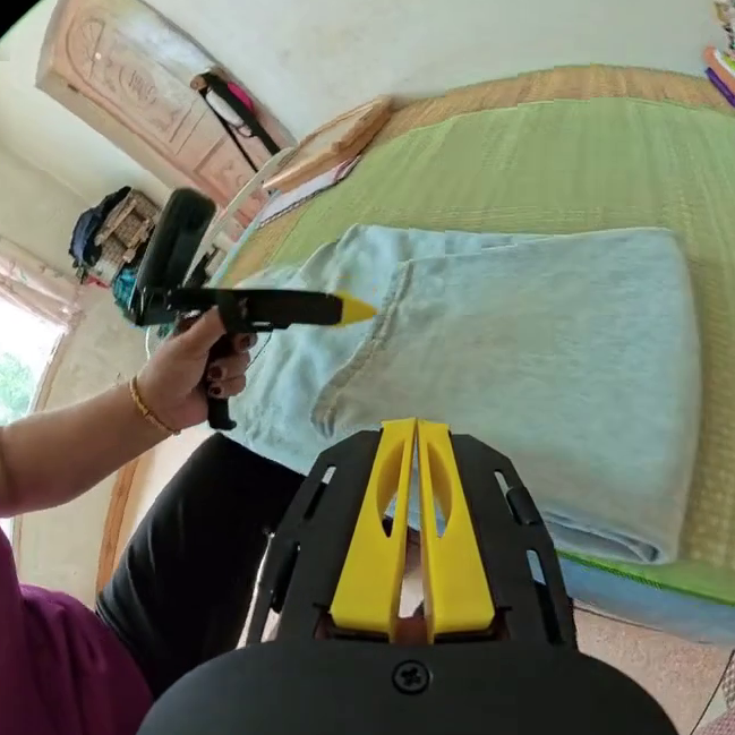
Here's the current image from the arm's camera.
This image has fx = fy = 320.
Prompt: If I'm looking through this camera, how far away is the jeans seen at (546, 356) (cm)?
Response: 21.4

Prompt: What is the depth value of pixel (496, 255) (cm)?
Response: 30.2

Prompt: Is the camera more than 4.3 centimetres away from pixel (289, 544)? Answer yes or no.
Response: Yes.

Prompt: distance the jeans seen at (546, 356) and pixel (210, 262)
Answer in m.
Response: 2.502

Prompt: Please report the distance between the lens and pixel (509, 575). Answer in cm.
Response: 5.5

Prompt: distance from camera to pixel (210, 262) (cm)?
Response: 220.3

